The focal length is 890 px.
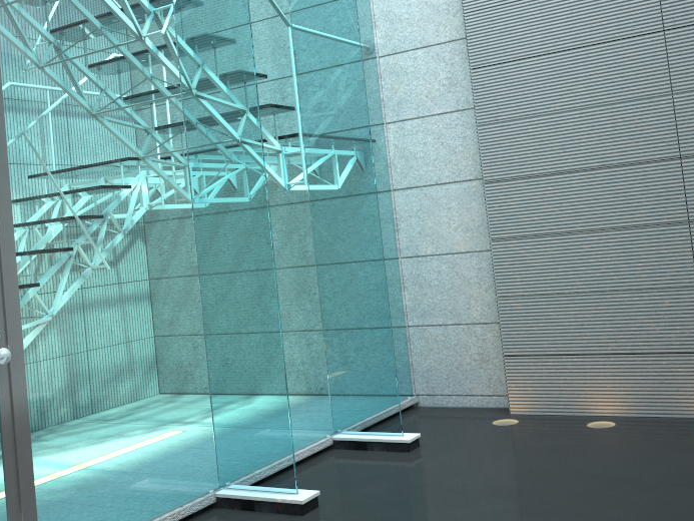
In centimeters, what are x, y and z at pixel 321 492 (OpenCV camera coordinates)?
(-11, 94, 372)

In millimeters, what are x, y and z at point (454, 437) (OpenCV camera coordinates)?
(519, 858, 4475)

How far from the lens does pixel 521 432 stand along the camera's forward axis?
14.6ft

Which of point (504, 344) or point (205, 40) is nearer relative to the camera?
point (205, 40)

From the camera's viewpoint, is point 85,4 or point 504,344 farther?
point 504,344

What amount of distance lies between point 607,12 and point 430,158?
4.16 ft

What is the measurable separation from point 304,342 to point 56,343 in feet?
5.15

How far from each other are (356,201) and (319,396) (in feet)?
3.18

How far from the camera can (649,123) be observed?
14.4 ft

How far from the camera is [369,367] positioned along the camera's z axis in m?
4.38

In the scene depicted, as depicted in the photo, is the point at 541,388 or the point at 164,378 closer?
the point at 164,378

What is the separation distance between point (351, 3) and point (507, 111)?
1060mm

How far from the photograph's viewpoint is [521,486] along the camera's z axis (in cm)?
357

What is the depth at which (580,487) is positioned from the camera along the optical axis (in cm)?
350

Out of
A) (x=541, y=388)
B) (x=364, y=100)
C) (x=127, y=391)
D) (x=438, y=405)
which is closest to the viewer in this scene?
(x=127, y=391)

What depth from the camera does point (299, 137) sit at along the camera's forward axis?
14.6 ft

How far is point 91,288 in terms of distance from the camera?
3.13 m

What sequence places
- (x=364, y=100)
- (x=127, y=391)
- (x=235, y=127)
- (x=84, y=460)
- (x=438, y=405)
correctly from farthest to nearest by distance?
1. (x=438, y=405)
2. (x=364, y=100)
3. (x=235, y=127)
4. (x=127, y=391)
5. (x=84, y=460)

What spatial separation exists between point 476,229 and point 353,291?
3.36 ft

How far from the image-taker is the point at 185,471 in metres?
3.51

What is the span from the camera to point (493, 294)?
5.05 meters

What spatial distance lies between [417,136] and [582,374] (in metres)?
1.60

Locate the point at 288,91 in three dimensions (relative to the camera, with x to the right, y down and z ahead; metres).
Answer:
(-0.29, -0.84, 4.38)
